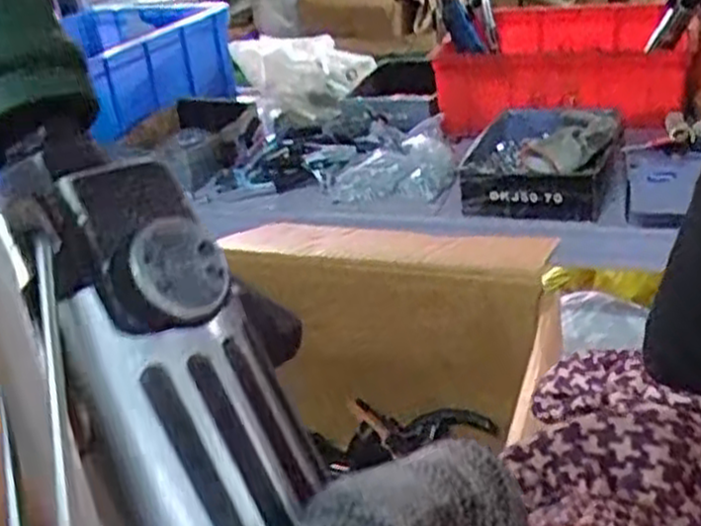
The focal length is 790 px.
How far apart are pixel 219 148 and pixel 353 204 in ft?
1.226

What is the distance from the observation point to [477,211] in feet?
3.469

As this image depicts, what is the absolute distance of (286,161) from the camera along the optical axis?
1.347 m

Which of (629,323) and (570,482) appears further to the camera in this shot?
(629,323)

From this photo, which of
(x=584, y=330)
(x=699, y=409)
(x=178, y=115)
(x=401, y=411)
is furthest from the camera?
(x=178, y=115)

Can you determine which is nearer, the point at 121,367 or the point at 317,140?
the point at 121,367

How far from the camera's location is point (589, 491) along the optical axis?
0.244 metres

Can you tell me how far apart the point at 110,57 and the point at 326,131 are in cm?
45.7

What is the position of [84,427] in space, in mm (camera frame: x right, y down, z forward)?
(-42, 26, 124)

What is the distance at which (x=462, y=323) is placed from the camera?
28.47 inches

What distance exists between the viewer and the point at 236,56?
1.735 metres

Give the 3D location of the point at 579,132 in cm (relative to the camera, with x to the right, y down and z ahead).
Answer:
(31.8, -18.0, 109.7)

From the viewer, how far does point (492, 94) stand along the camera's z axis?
4.483 feet

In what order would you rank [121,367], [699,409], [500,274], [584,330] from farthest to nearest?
[584,330] → [500,274] → [699,409] → [121,367]

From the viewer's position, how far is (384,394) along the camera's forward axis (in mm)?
769

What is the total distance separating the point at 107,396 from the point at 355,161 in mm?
1193

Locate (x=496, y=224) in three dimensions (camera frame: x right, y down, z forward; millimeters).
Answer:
(189, -49, 1025)

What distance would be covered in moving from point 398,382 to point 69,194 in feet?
2.150

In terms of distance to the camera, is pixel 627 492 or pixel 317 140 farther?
pixel 317 140

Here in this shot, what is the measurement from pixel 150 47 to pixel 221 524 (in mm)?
1675

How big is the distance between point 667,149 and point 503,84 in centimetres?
43.5

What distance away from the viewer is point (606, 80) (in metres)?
1.284

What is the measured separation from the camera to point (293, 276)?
28.65 inches
